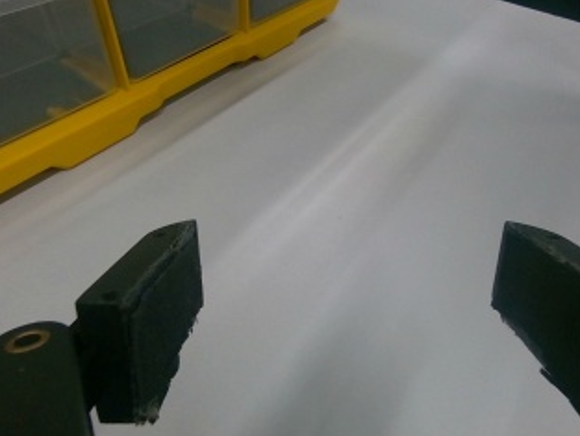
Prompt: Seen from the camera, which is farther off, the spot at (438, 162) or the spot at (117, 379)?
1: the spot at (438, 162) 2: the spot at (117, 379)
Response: 1

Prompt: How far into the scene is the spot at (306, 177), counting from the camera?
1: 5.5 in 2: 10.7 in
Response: 2

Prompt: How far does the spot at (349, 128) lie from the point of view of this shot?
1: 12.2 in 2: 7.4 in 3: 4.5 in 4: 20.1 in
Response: 1

